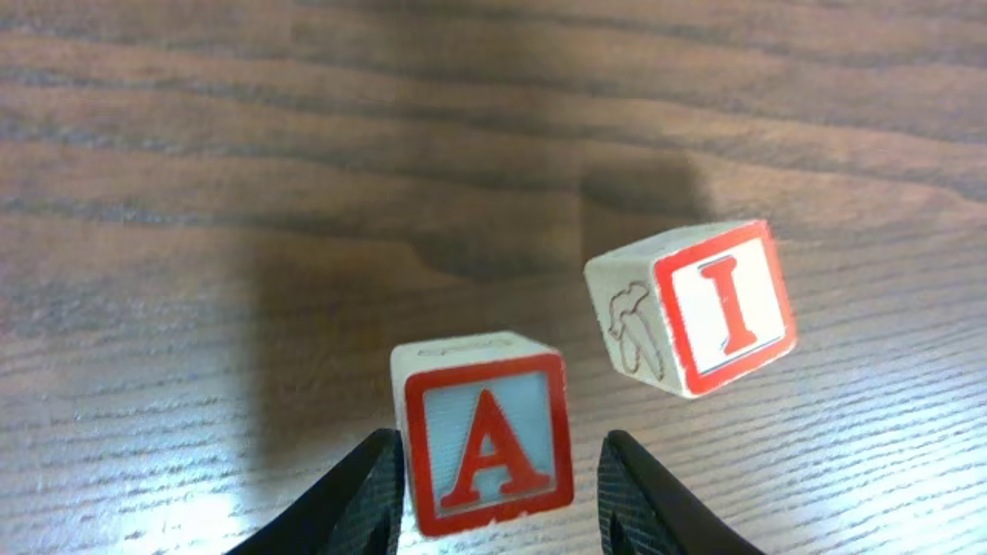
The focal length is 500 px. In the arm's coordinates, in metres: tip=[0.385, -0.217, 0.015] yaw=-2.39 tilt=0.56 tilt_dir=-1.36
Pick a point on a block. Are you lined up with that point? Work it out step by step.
Block: at (485, 440)
Going straight down, the gripper lands at: (492, 455)
Error right in the image: about -0.004 m
Error up in the image: about 0.006 m
Image right, in the arm's axes = (cos(yaw), sin(yaw)) = (cos(-2.39), sin(-2.39)) = (-0.731, -0.683)
Image up, in the arm's axes = (-sin(yaw), cos(yaw)) = (0.683, -0.731)
Move = error right * image right + error up * image up = -0.004 * (-0.731, -0.683) + 0.006 * (0.683, -0.731) = (0.007, -0.002) m
Goal = tip + move = (0.385, -0.217) + (0.007, -0.002) = (0.392, -0.219) m
Distance to move = sqrt(0.007^2 + (-0.002)^2) = 0.007 m
Lined up (within 0.02 m)? 0.007 < 0.02, so yes
